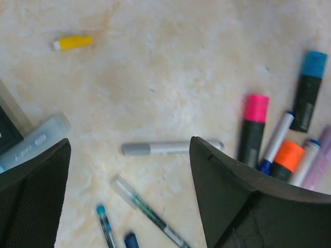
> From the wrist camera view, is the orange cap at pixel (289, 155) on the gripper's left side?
no
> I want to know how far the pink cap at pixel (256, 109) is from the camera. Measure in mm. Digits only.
297
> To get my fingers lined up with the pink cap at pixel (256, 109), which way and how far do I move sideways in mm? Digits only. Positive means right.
150
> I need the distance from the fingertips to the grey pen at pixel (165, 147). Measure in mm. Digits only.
142
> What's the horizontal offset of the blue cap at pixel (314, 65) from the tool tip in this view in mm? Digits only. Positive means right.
233
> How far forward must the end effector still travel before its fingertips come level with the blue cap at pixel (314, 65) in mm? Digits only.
165
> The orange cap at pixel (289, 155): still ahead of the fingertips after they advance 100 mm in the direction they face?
no
